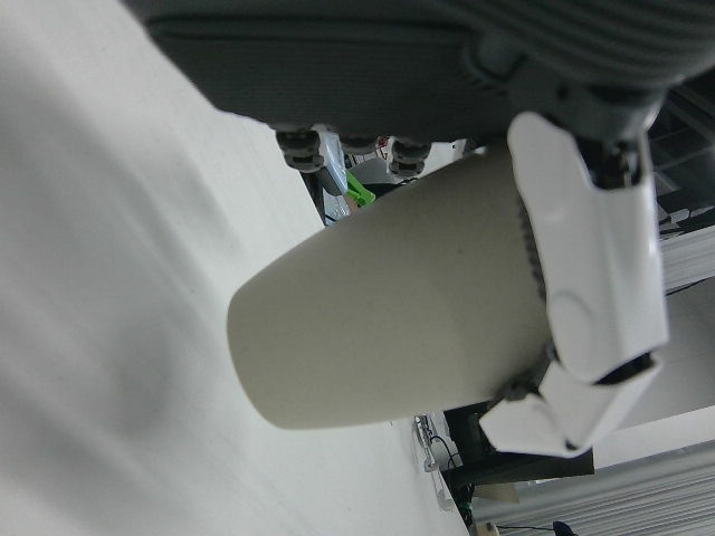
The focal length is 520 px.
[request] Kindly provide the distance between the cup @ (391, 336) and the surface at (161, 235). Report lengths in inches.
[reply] 6.1 inches
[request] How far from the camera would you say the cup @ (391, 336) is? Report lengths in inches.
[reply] 5.1 inches
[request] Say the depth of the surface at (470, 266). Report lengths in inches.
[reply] 4.8 inches
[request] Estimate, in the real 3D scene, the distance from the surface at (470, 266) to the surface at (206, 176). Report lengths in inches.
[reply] 9.1 inches
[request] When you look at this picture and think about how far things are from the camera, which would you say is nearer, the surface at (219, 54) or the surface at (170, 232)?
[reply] The surface at (219, 54)
